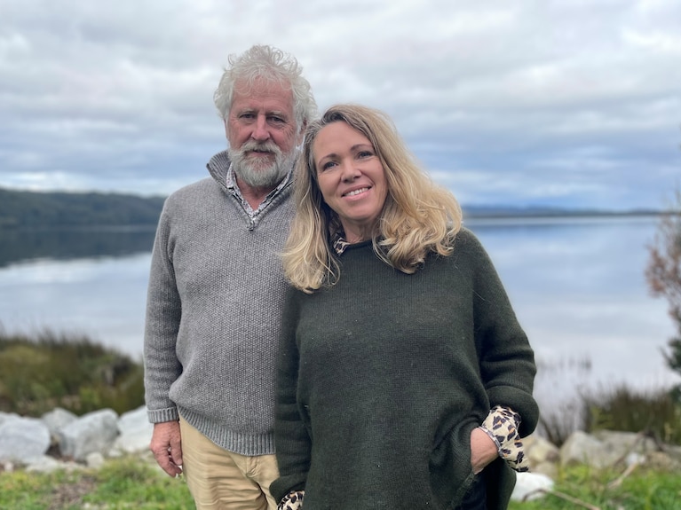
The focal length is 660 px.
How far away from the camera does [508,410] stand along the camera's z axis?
202 centimetres

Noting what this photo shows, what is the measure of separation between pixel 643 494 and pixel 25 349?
8333mm

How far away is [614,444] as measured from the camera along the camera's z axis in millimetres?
6677

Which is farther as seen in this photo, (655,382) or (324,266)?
(655,382)

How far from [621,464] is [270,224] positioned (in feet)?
13.2

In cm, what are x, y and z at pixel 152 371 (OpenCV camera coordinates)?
(-76, 47, 262)

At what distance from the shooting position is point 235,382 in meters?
2.32

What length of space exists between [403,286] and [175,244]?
0.97 metres

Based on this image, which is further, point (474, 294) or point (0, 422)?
point (0, 422)

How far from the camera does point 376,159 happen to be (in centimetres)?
210

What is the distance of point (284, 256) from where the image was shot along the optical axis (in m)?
2.21

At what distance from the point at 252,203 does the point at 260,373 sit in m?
0.65

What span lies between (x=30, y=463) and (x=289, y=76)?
4058 mm

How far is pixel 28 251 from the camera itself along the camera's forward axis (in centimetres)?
3768

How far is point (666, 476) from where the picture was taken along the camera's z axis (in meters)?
4.38

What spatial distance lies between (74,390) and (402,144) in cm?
704

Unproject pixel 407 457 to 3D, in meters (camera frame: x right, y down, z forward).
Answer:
(0.20, 0.60, 1.94)

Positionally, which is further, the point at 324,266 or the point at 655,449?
the point at 655,449

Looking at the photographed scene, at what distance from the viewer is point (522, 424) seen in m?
2.06

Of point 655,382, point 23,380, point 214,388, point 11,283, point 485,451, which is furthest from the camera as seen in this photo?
point 11,283

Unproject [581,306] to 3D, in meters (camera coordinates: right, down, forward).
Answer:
(8.44, 1.80, 23.27)

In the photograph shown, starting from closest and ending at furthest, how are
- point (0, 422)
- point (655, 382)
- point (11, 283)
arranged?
point (0, 422)
point (655, 382)
point (11, 283)

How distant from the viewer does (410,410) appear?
1.96 m
